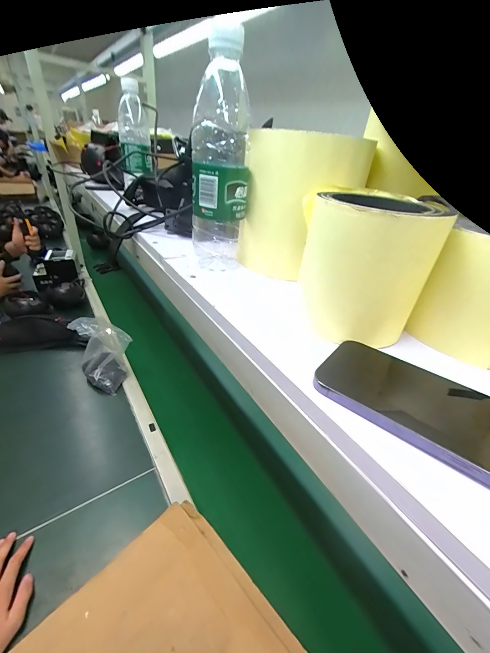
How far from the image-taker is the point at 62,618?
415mm

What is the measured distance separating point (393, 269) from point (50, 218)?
92.40 inches

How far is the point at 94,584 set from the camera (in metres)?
0.448

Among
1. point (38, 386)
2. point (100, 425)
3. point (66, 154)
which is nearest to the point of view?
point (100, 425)

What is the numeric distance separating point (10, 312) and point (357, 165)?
1.202 m

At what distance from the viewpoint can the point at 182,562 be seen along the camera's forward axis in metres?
0.482

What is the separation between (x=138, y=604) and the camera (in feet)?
1.444

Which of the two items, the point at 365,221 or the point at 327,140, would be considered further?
the point at 327,140

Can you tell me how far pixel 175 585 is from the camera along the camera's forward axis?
1.511 ft

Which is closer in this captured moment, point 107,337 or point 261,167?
point 261,167

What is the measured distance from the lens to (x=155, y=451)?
666mm

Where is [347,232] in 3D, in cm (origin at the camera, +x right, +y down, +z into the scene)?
(7.4, -6.8, 20.0)

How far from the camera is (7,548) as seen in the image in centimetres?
47.6

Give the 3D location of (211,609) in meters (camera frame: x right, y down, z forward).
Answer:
(-0.052, 0.450, 0.439)

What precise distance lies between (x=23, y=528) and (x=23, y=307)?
76.6 centimetres

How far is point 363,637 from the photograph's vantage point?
52.6 centimetres

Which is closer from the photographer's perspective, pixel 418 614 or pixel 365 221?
pixel 365 221

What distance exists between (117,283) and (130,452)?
0.875 m

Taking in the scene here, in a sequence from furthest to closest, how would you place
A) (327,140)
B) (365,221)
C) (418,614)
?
(418,614) > (327,140) > (365,221)

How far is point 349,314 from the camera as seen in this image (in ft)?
0.740

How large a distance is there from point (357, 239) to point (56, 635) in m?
0.652

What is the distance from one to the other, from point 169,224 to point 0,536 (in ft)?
2.075

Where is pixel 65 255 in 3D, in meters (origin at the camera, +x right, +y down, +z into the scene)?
(-0.805, -0.320, 1.243)
